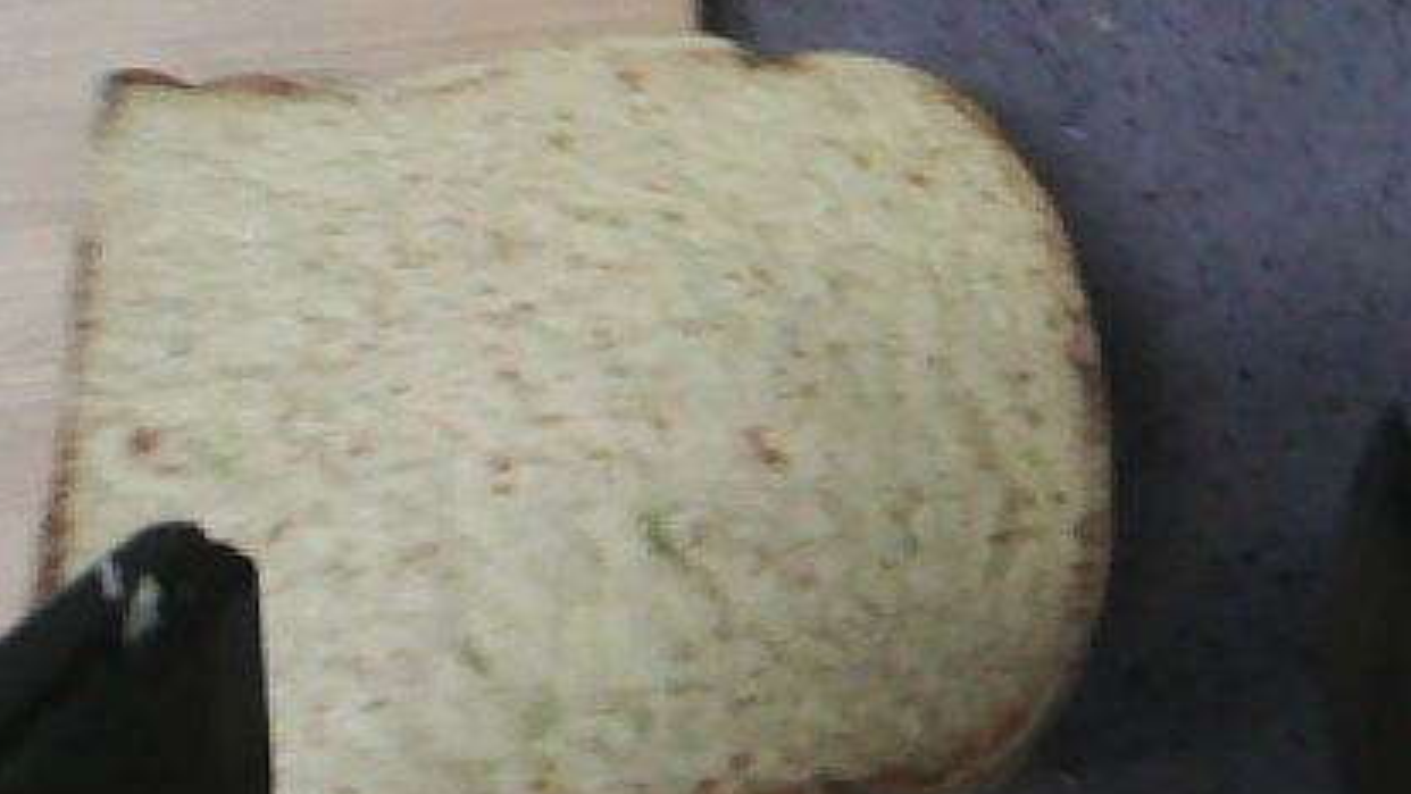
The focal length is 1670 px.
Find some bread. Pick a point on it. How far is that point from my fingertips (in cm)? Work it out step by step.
Where the fingertips would meet: at (792, 632), depth ≈ 11.7 cm
Bread: at (628, 390), depth ≈ 23.1 cm
Ahead = object depth - fingertip depth = 23.1 - 11.7 = 11.4 cm
Right of the fingertips ≈ -2.0 cm
Down from the fingertips ≈ -0.2 cm
Distance = sqrt(ahead^2 + right^2 + down^2) = sqrt(11.4^2 + (-2.0)^2 + (-0.2)^2) = 11.6 cm
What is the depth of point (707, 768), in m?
0.21
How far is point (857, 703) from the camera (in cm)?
21.2
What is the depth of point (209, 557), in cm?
10.7
